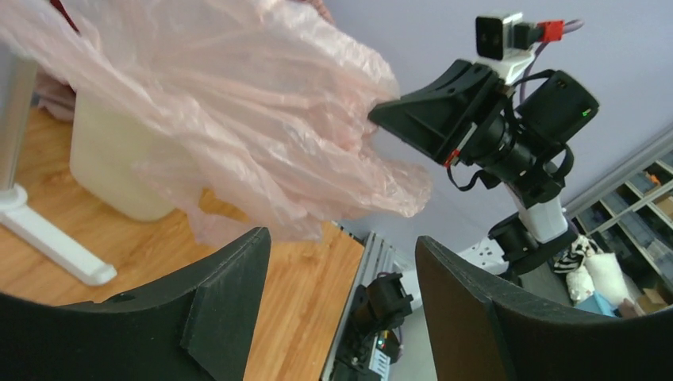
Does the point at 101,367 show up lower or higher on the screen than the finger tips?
lower
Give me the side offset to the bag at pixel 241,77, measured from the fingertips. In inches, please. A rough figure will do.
left 3 in
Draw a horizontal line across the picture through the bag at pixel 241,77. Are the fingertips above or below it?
below
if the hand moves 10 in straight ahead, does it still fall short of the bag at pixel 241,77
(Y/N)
N
